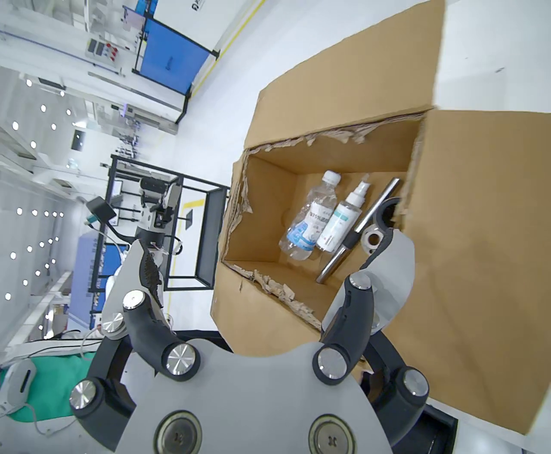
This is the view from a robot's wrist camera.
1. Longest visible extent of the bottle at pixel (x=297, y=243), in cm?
18.6
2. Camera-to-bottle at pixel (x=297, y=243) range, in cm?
39.9
